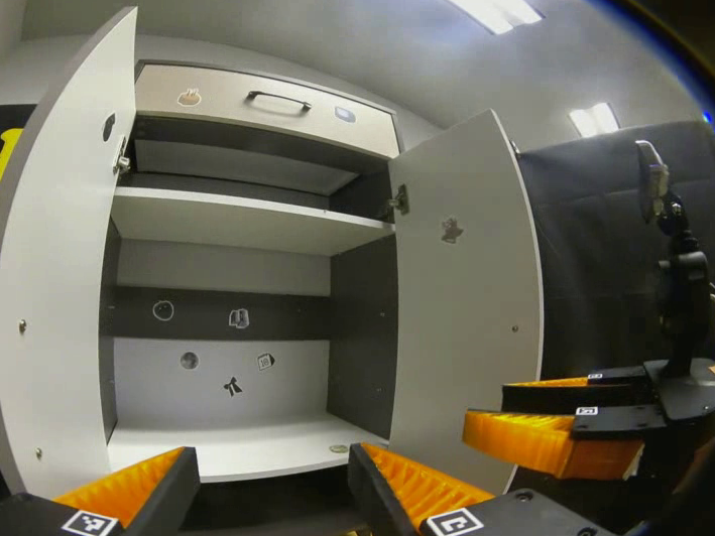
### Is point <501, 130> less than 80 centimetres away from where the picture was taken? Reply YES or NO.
YES

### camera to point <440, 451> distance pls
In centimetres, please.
40.6

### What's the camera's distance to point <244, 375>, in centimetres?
62.1

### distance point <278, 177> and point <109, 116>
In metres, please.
0.468

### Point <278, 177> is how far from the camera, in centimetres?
69.8

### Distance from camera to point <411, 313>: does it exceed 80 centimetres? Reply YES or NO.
NO

